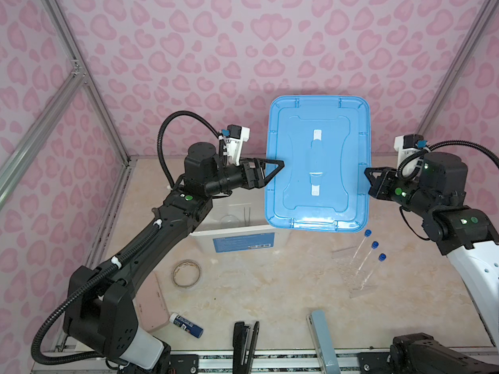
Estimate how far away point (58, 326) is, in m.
0.865
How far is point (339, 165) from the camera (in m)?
0.727
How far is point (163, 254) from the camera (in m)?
0.533
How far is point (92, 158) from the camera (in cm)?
105.2
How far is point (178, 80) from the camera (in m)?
1.009
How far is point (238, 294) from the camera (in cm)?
87.4
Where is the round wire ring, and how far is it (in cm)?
(186, 273), 92.1 cm
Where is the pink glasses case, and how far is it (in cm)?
(151, 302), 83.5 cm
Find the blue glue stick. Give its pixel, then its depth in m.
(175, 318), 0.811 m
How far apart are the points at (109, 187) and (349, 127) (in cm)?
91.5
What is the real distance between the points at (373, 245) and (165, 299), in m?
0.608
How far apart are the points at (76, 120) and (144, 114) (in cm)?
23.2
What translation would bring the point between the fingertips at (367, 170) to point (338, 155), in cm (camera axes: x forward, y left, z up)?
1.5, 6.5, 3.8
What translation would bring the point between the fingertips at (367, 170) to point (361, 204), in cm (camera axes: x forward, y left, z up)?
0.1, 1.2, -8.2
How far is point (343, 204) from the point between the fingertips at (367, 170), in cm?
9.9
